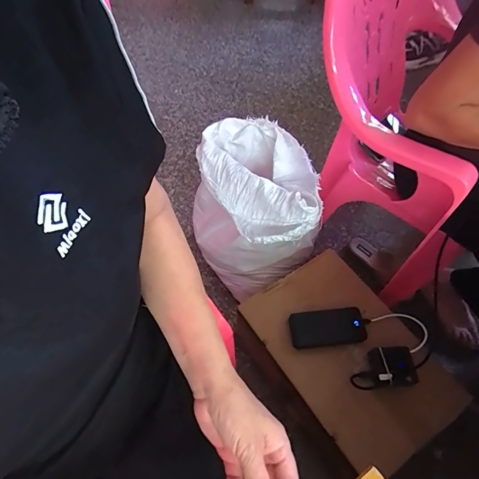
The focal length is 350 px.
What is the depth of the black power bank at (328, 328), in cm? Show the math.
Endpoints: (289, 331), (368, 322)
True size: about 17.1 cm
Size in pixels = sqrt((368 - 289)^2 + (331 - 322)^2) = 80 px
Depth = focal length * true size / size in pixels = 350 * 17.1 / 80 = 74.8 cm
